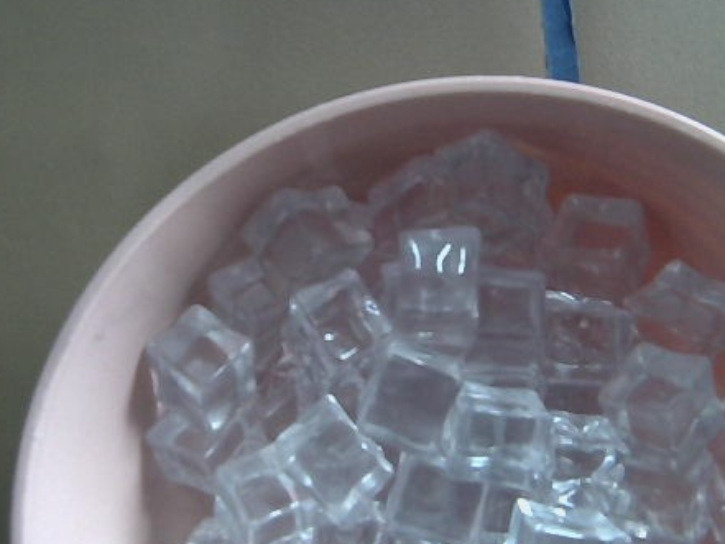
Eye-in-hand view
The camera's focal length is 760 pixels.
delta depth the point at (232, 5) vs the point at (375, 260) in cm? Reply in plain English.
Answer: I'd say 5.4 cm.
More than 40 cm between the camera and the point at (551, 345)?
Answer: no
what depth is the point at (60, 290) at
Answer in cm. Reply in plain English.
Answer: Roughly 26.4 cm from the viewpoint.
What distance separates the point at (375, 260) from the point at (314, 27) in cm? Reply in plain English.
Answer: roughly 9.7 cm
